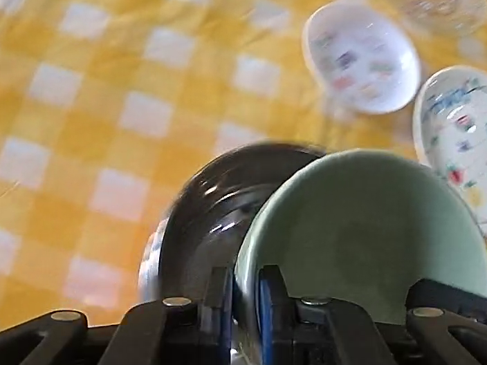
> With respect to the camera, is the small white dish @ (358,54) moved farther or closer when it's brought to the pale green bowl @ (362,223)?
closer
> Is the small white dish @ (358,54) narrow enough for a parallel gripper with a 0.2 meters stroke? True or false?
true
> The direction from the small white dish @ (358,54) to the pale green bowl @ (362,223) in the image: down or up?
down
